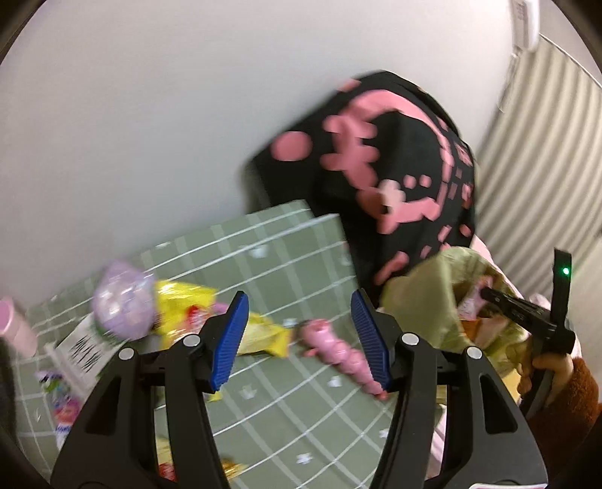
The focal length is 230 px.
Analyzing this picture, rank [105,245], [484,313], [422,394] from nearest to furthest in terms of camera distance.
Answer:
[422,394] < [105,245] < [484,313]

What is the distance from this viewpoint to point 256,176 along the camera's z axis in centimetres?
28.2

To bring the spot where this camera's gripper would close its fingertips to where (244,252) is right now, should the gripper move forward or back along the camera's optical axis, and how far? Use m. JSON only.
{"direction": "forward", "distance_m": 0.130}

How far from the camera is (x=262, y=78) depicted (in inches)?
7.90

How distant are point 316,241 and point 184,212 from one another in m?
0.17

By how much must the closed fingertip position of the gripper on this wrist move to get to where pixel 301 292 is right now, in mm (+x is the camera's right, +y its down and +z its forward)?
(4, 27, 151)

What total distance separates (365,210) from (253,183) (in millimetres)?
158

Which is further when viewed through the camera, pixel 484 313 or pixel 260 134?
pixel 484 313

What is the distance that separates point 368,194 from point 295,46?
210mm

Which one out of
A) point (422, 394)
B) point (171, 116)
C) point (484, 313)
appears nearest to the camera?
point (422, 394)

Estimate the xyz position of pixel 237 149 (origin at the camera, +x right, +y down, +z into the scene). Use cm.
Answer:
(-7.1, -10.8, 24.7)

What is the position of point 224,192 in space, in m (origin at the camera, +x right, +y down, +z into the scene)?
(-0.093, -0.063, 0.278)

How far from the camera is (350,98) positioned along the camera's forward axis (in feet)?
0.81

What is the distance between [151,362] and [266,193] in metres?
0.26

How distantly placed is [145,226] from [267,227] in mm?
153

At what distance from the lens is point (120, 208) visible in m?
0.19

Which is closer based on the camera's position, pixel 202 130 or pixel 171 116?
pixel 171 116

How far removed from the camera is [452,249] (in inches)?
11.29

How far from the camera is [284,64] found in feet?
0.66

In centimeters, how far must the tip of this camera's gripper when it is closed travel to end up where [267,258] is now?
14.2

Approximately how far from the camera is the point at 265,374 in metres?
0.23

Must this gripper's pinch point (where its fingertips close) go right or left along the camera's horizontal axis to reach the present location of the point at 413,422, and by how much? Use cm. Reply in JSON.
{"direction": "right", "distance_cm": 2.9}

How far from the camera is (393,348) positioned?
0.235 ft

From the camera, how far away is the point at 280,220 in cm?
29.8

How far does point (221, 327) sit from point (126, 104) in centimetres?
20.3

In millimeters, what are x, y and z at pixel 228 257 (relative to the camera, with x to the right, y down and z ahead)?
(-79, 17, 256)

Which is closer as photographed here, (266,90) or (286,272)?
(266,90)
